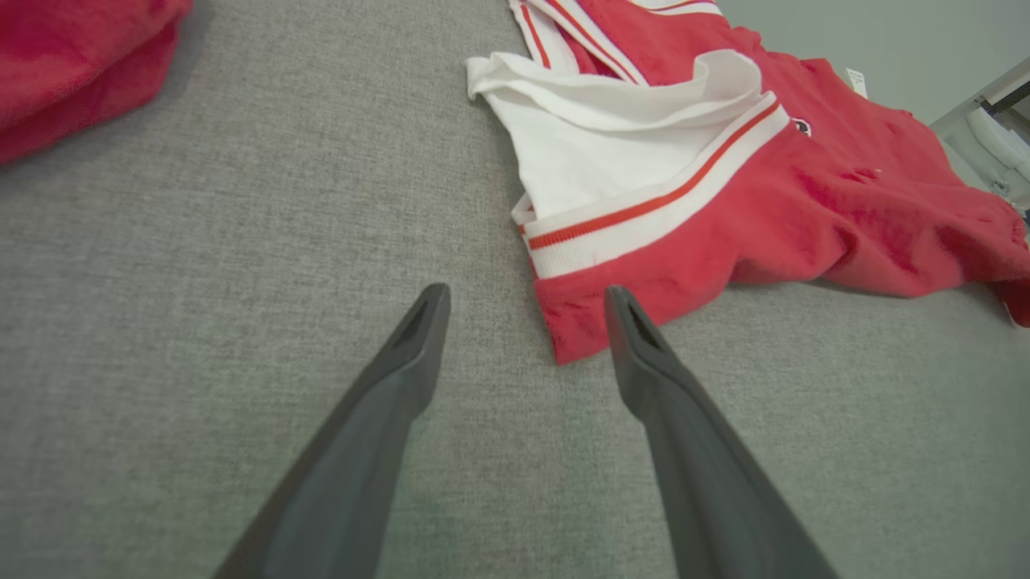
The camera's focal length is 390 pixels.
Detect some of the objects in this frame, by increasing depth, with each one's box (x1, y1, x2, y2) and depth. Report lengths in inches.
- red and white jacket: [468, 0, 1030, 363], 6.5 in
- red cloth: [526, 0, 1030, 363], 7.5 in

